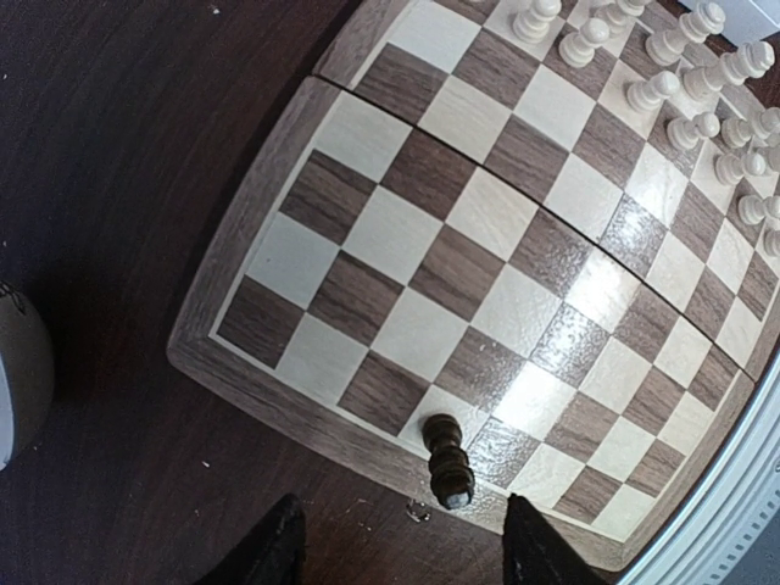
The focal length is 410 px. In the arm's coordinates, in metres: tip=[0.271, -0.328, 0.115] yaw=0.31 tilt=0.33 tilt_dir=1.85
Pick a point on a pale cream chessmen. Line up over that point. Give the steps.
Pale cream chessmen: pixel (684, 131)
Where the gripper would land: (403, 409)
Error right in the picture ≈ 0.130 m
Error up in the picture ≈ 0.128 m
Picture right, in the arm's axes = (cos(yaw), sin(yaw)) = (cos(0.31), sin(0.31)) = (0.952, 0.305)
Picture up, in the arm's axes = (-sin(yaw), cos(yaw)) = (-0.305, 0.952)
Move = error right * picture right + error up * picture up = 0.130 * (0.952, 0.305) + 0.128 * (-0.305, 0.952) = (0.085, 0.162) m
Target = tip + move = (0.271, -0.328) + (0.085, 0.162) = (0.356, -0.166) m
Distance to move = sqrt(0.085^2 + 0.162^2) = 0.183 m
Lined up before moving (within 0.02 m)? 0.183 >= 0.02, so no
